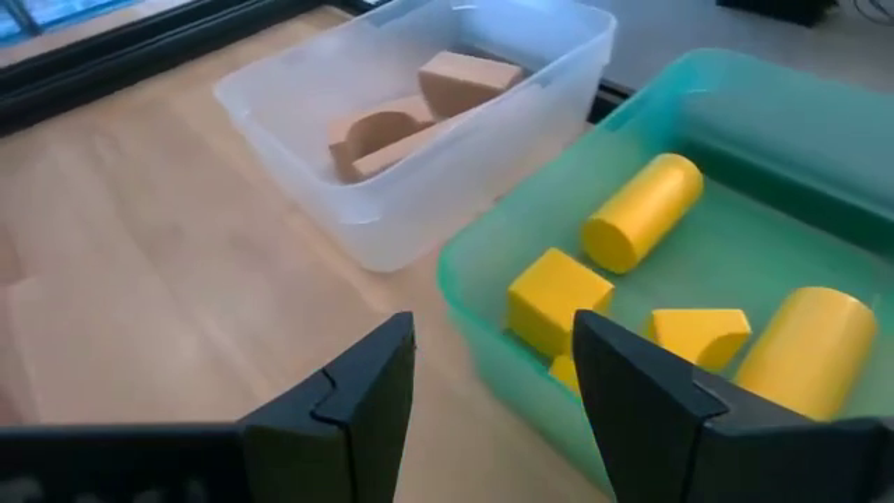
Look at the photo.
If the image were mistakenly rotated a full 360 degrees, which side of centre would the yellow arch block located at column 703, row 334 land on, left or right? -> right
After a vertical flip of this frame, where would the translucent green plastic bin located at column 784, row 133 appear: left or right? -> right
